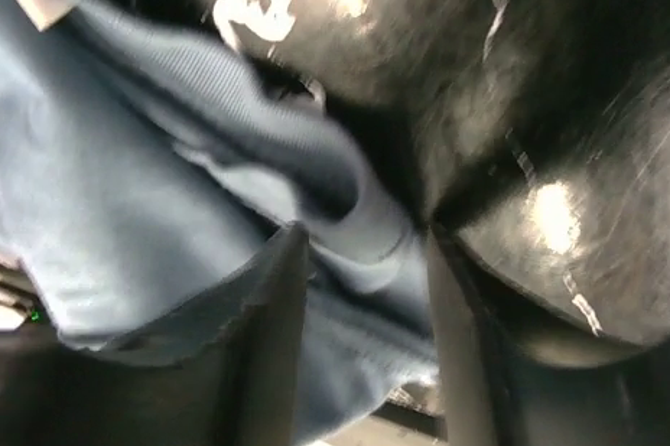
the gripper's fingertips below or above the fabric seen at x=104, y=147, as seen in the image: below
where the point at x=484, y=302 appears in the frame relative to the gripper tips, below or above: below
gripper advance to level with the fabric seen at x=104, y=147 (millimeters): 10
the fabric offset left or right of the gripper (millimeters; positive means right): -64
